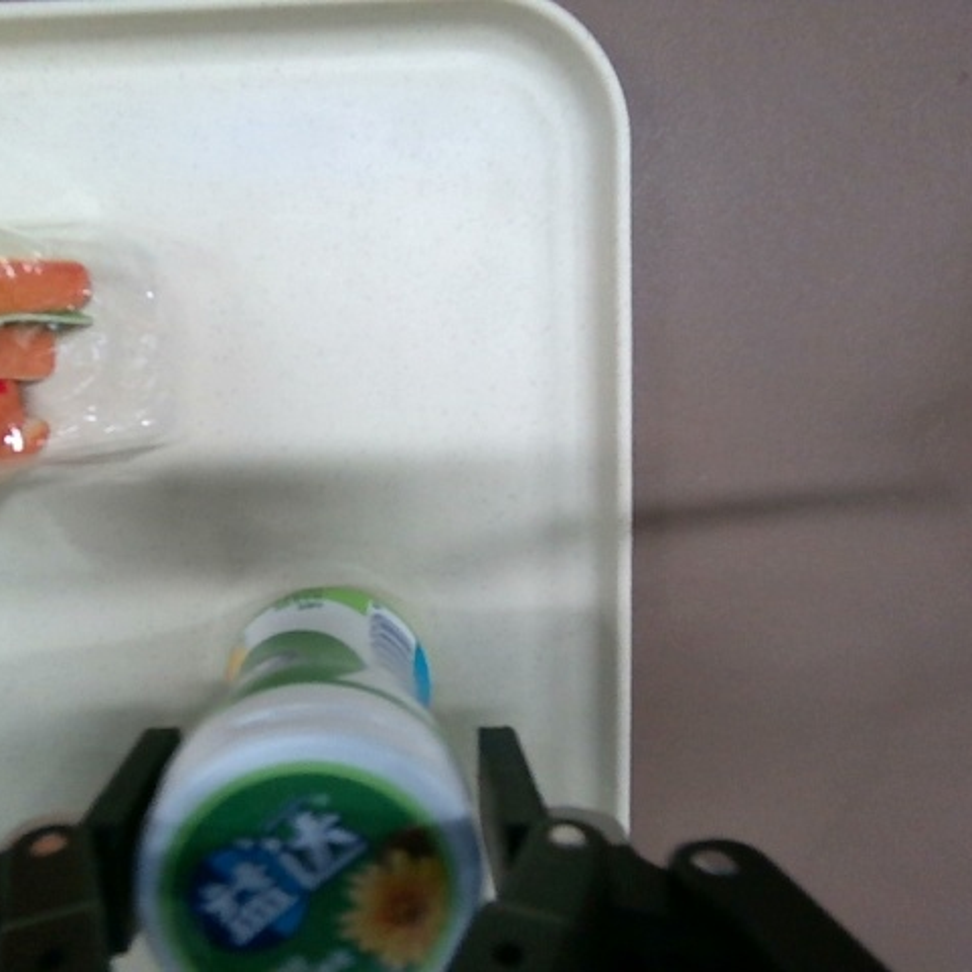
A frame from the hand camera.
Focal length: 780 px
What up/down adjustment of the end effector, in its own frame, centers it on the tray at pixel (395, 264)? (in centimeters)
10.2 up
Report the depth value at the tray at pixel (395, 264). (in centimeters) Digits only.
18.6
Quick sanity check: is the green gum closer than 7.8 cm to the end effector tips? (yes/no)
Yes.
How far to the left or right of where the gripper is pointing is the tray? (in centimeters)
1.2 right
